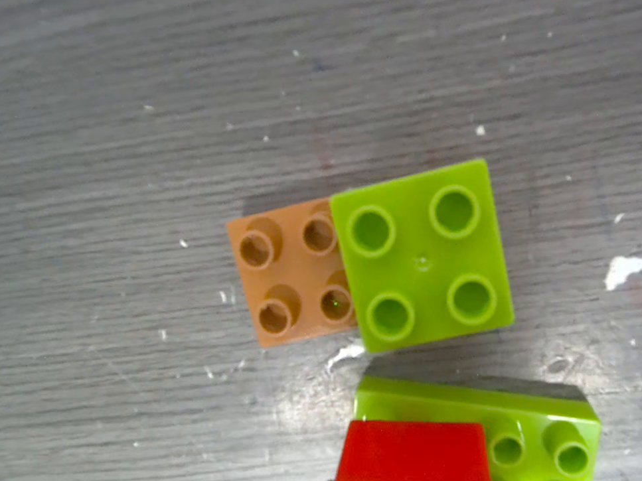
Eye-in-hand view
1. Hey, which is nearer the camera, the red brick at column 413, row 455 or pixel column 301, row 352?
red brick at column 413, row 455
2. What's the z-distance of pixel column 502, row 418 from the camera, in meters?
0.101
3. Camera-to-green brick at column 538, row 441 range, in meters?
0.099
